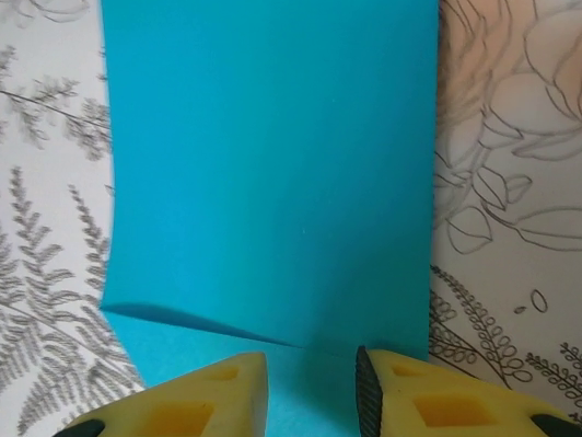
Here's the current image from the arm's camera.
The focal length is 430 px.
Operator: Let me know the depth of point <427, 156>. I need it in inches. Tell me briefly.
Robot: Roughly 3.4 inches from the viewpoint.
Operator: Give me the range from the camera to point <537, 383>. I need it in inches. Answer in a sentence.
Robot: That's 3.3 inches.
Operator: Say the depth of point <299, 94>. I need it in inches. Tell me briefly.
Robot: About 3.8 inches.
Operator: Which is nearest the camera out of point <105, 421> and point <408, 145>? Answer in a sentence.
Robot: Point <105, 421> is nearer.
